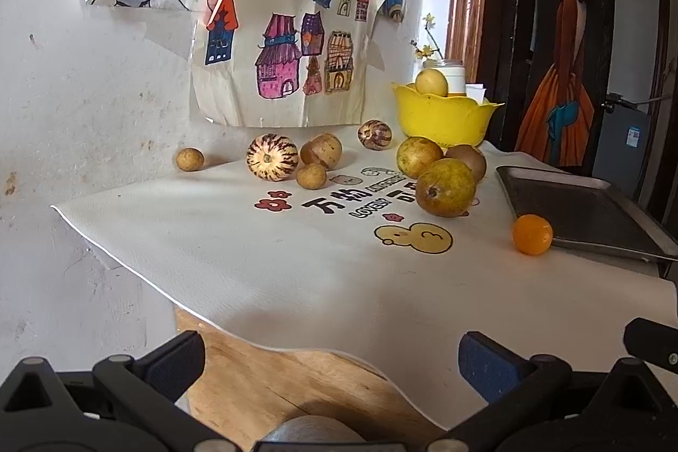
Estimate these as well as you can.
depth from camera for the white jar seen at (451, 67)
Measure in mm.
643 millimeters
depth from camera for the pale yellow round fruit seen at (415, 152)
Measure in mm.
453 millimeters
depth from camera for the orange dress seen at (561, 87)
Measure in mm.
1083 millimeters
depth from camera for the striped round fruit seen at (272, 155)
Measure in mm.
386 millimeters
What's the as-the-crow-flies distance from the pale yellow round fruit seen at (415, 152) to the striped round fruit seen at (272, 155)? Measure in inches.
7 inches
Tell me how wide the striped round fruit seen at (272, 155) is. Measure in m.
0.05 meters
